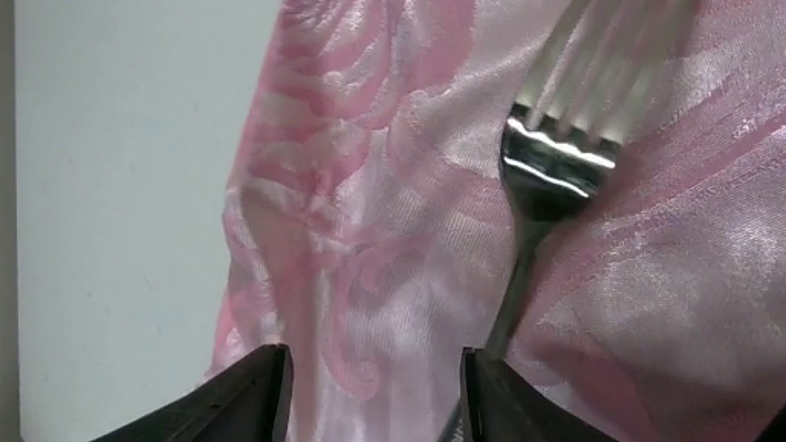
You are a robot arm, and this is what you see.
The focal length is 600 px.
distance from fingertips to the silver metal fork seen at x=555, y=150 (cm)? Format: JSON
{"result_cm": 6.6}
